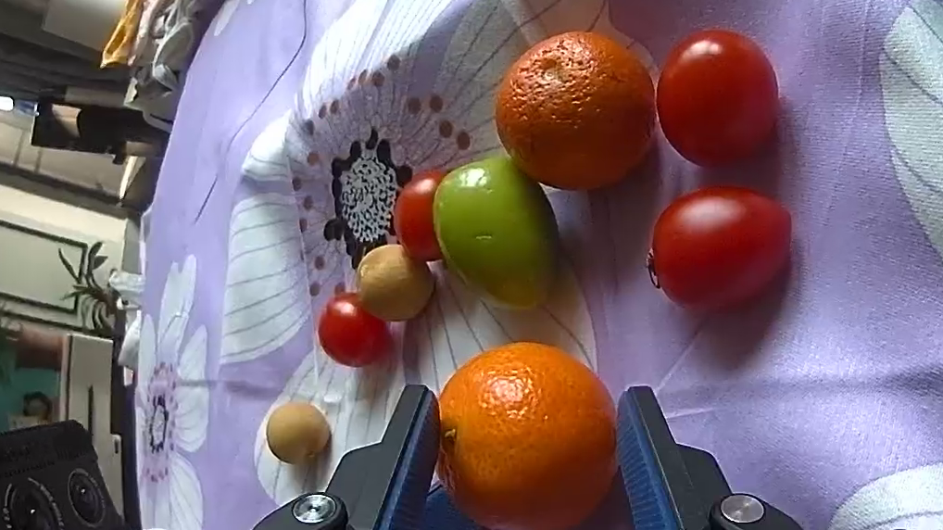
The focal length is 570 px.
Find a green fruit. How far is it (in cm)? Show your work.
Pixel: (491, 216)
Opposite edges: (473, 162), (522, 308)
Size in pixels = √((522 - 473)² + (308 - 162)²) = 154 px
Physical size ≈ 4.2 cm
Distance = focal length · physical size / size in pixels = 570 · 4.2 / 154 = 15.5 cm
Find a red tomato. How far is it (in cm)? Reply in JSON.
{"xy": [718, 82], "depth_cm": 11.5}
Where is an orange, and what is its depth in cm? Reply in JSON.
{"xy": [527, 421], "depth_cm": 11.3}
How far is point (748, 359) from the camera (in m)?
0.117
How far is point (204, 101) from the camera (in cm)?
44.6
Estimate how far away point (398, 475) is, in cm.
8.8
